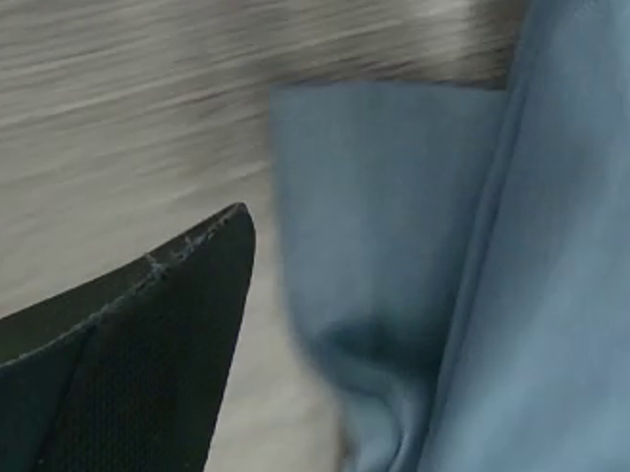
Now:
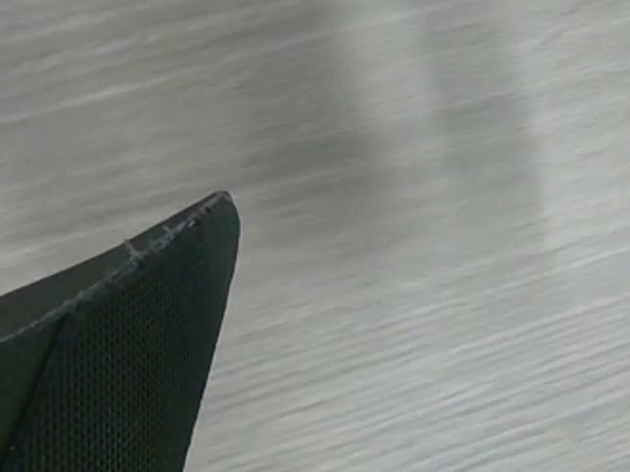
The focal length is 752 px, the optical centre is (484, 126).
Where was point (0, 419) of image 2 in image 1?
on the gripper
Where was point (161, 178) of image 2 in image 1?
out of view
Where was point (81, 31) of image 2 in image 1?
out of view
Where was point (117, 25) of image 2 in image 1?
out of view
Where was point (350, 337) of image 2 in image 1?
out of view
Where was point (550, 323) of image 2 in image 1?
out of view
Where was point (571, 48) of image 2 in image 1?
out of view
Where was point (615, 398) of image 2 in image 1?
out of view
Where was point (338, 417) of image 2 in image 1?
out of view
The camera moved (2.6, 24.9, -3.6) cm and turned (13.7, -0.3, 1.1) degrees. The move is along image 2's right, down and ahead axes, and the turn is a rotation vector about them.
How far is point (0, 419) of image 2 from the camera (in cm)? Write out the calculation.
Same point in image 1: it moves with the camera, so can't triangulate
Depth ≈ 7.4 cm
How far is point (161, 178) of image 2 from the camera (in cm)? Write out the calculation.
Same point in image 1: out of view, so can't triangulate
Depth ≈ 21.2 cm
